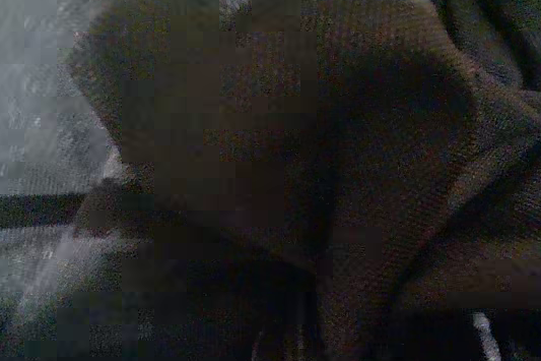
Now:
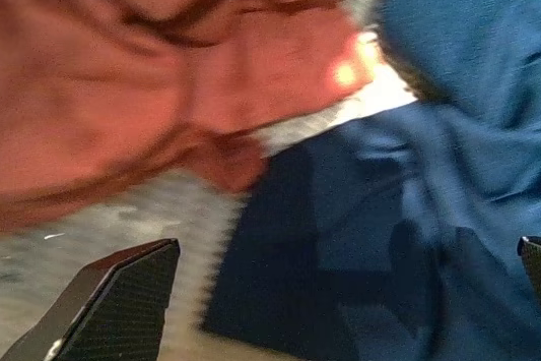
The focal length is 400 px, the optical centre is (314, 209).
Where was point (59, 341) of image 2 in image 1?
on the gripper
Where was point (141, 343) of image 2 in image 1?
on the gripper
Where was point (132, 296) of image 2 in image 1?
on the gripper
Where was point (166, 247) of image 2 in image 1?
on the gripper
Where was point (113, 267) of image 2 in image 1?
on the gripper
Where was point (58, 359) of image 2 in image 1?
on the gripper
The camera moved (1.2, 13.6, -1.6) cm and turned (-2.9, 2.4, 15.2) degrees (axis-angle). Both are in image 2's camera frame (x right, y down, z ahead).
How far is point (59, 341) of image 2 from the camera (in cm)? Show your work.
Match in image 1: it moves with the camera, so can't triangulate
Estimated depth ≈ 6.1 cm
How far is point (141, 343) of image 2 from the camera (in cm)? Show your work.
Match in image 1: it moves with the camera, so can't triangulate
Estimated depth ≈ 8.4 cm
